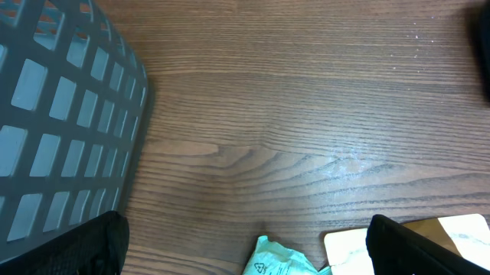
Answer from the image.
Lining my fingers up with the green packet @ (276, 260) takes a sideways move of three centimetres to the right.
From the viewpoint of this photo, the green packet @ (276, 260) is twenty-three centimetres away.
